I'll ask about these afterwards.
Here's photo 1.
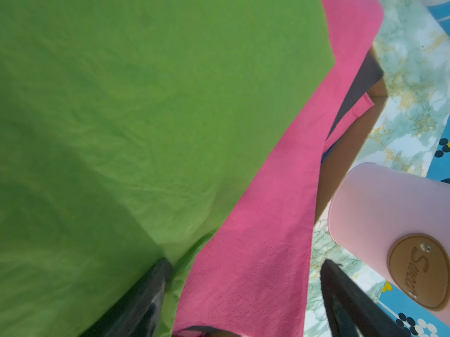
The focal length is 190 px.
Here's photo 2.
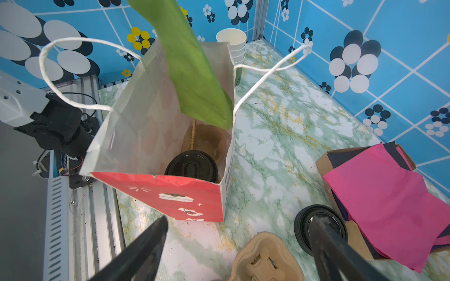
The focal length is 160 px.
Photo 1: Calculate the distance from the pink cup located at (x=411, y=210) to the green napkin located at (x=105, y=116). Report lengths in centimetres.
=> approximately 21.4 centimetres
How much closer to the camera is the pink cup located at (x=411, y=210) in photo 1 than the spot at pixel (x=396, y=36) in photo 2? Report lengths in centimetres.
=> 25.5 centimetres
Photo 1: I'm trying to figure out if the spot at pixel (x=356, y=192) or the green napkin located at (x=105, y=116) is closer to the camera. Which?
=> the green napkin located at (x=105, y=116)
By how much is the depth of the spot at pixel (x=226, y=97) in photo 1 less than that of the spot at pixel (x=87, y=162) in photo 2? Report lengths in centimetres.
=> 5.6 centimetres
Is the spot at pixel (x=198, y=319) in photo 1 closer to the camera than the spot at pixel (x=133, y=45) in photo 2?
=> yes
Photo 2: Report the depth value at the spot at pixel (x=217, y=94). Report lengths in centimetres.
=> approximately 20.3 centimetres
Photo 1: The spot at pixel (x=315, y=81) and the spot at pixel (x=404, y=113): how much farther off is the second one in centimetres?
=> approximately 11.6 centimetres
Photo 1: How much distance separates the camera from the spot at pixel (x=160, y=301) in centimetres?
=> approximately 9.2 centimetres
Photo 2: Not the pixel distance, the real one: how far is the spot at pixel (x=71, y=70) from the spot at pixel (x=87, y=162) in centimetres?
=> approximately 64.5 centimetres
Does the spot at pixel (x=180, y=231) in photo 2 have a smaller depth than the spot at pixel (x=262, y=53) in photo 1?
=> no
